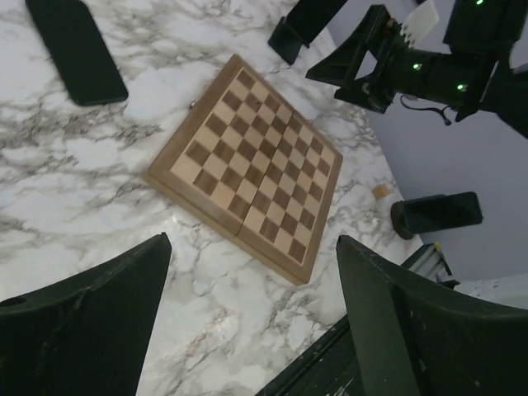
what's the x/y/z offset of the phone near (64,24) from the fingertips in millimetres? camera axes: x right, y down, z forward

(-246, -242, 252)

